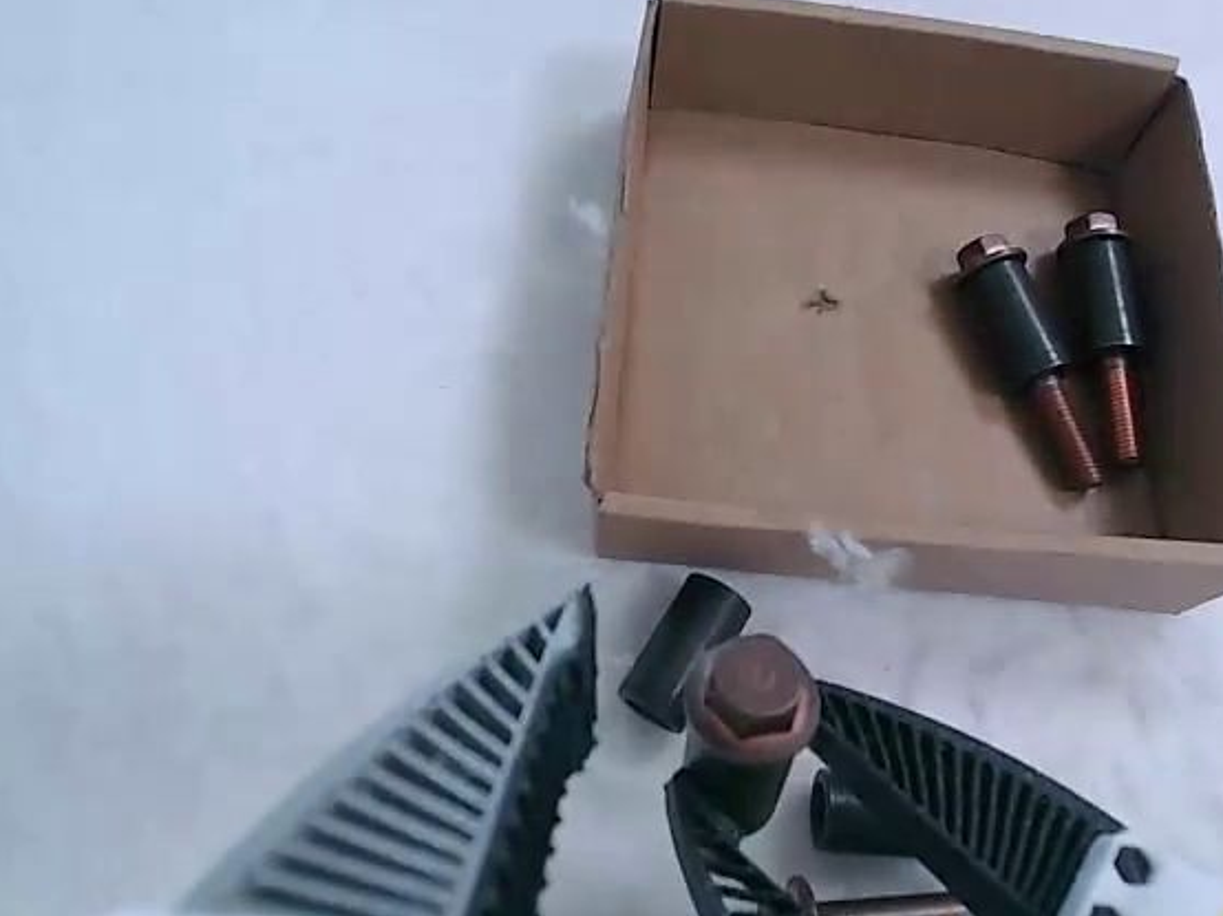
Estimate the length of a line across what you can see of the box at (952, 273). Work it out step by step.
True size ≈ 16.2 cm
Edges: (919, 590), (978, 26)
Size in pixels = √((978 − 919)² + (590 − 26)²) = 567 px
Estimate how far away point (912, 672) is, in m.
0.256
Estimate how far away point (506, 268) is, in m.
0.297
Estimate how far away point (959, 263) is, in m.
0.300
